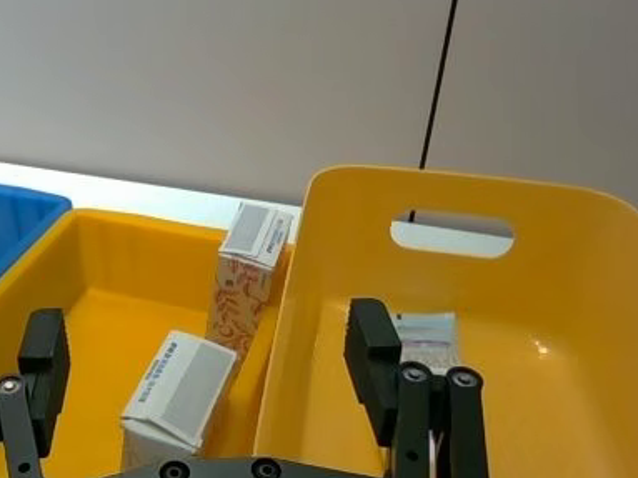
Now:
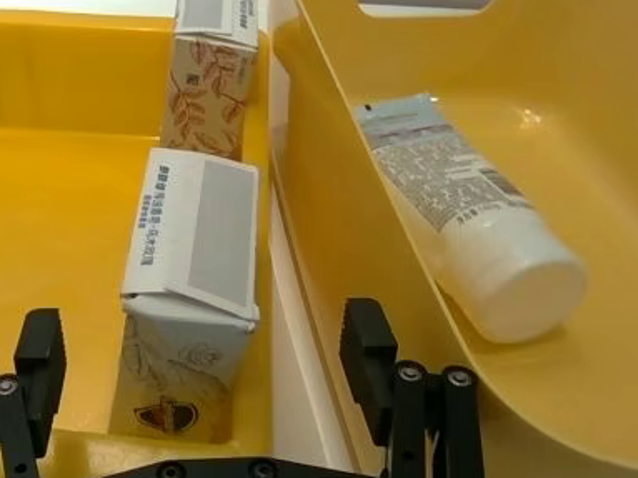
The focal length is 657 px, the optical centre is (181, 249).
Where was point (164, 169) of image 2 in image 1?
[173, 344]
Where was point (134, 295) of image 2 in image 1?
[128, 418]
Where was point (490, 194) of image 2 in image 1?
hidden
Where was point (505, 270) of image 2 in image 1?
hidden
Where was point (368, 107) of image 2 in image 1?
[394, 314]
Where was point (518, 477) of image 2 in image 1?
out of view
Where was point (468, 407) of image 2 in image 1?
on the gripper
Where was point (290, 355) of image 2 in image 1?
out of view
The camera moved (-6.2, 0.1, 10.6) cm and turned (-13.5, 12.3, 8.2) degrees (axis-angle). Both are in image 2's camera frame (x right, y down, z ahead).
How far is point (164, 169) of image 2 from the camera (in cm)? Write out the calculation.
In image 1: (173, 344)
Lens distortion: small
Corrected for the turn = (173, 344) rotated by (13.5, -12.3, -8.2) degrees = (33, 199)
Shift in x = 33 - 164 = -131 px
Pixels from centre = 33 - 181 = -148 px
Depth = (focal length · move right - pixels from centre · move ahead) / shift = (657 · (-6.2) - (-148) · 10.6) / (-131) = (-4073.4 - (-1568.8)) / (-131) = -2504.6 / (-131) = 19.1 cm
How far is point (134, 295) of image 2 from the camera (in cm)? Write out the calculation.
In image 1: (128, 418)
Lens distortion: small
Corrected for the turn = (128, 418) rotated by (13.5, -12.3, -8.2) degrees = (0, 279)
Shift in x = 0 - 134 = -134 px
Pixels from centre = 0 - 181 = -181 px
Depth = (focal length · move right - pixels from centre · move ahead) / shift = (657 · (-6.2) - (-181) · 10.6) / (-134) = (-4073.4 - (-1918.6)) / (-134) = -2154.8 / (-134) = 16.1 cm
